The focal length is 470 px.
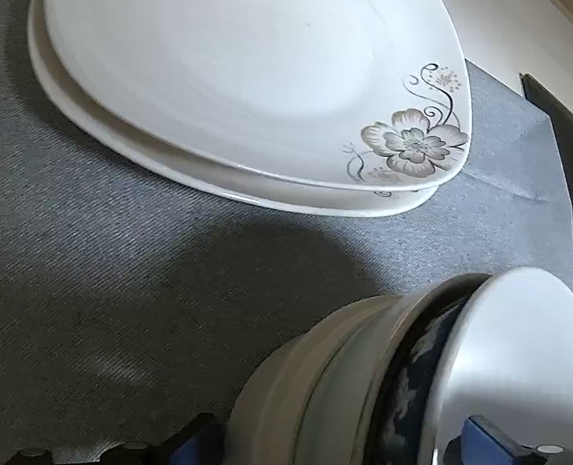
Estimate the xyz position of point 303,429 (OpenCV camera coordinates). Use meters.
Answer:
(0.004, 0.050, 0.113)

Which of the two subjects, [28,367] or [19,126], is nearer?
[28,367]

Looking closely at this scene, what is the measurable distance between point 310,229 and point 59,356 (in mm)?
105

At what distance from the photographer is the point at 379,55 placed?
0.685ft

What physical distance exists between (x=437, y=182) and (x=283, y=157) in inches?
2.31

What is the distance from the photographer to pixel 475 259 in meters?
0.23

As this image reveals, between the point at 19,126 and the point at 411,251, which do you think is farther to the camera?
the point at 411,251

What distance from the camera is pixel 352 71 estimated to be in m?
0.20

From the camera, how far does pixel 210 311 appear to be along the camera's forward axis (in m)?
0.15

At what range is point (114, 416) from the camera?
129 mm

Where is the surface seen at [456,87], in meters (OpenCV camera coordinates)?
(0.076, -0.070, 0.203)

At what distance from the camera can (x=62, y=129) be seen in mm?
149

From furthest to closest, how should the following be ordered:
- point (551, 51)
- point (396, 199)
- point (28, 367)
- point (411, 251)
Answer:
point (551, 51), point (411, 251), point (396, 199), point (28, 367)

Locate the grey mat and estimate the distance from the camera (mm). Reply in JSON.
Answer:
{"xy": [43, 268], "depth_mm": 133}

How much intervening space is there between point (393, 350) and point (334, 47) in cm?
14.4

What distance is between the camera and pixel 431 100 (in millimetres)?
199

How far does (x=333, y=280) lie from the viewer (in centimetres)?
18.3

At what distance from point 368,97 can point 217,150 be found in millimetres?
84
